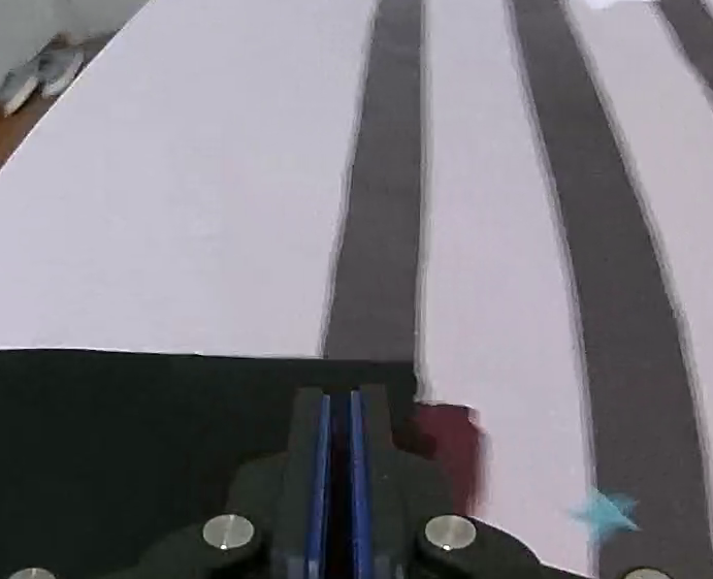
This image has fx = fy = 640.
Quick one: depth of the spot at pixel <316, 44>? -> 451 mm
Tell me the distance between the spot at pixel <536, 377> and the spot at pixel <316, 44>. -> 323 mm
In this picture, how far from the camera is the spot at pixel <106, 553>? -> 170 mm
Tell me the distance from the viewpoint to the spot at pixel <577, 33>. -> 383 mm
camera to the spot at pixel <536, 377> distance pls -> 230 mm
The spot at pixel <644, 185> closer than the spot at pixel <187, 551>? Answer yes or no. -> no
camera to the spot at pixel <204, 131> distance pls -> 403 mm
